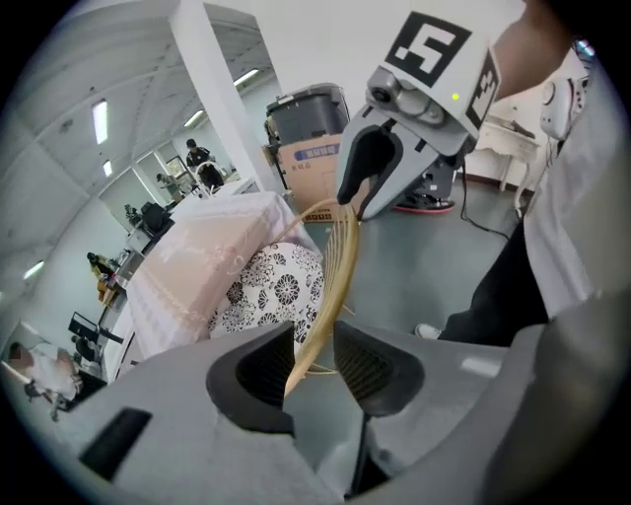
Prompt: How far away from the viewer does the spot at pixel column 248, row 229 sit? Use a full sentence.
Response: The spot at pixel column 248, row 229 lies at roughly 39.2 cm from the camera.

Prompt: I need to know if the spot at pixel column 240, row 308 is closer than 70 cm to the camera.
Response: yes

Prompt: what depth is the spot at pixel column 425, row 156 at
Use a full sentence.
Response: The spot at pixel column 425, row 156 appears at a camera distance of 9.5 cm.

